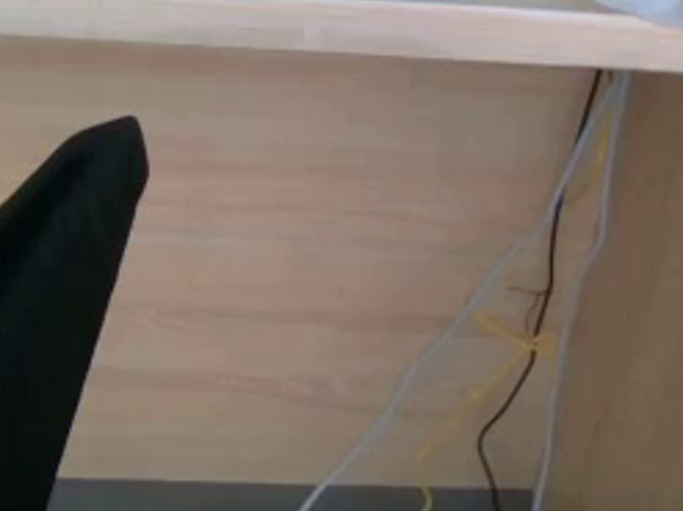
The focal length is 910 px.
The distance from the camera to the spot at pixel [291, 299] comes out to 97cm.
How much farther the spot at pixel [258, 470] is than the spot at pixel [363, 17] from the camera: 90cm.
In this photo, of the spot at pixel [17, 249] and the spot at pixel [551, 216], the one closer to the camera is the spot at pixel [17, 249].
